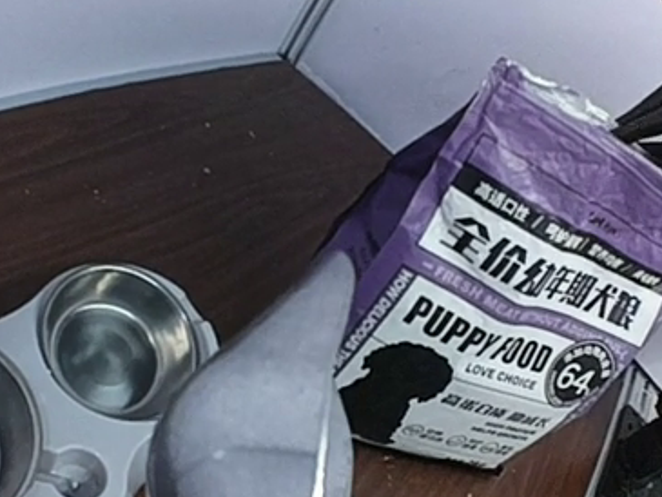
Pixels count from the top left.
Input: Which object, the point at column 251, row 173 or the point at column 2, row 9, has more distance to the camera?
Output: the point at column 251, row 173
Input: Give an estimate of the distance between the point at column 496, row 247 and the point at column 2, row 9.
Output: around 490 millimeters
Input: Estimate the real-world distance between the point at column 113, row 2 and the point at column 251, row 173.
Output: around 251 millimeters
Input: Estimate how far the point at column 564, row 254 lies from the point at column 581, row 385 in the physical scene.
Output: around 131 millimeters
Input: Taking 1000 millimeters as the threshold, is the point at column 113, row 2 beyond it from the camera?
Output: no
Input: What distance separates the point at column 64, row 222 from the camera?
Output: around 496 millimeters
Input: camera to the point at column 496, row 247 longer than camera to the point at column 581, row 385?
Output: no
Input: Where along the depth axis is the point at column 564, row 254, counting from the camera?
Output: around 364 millimeters
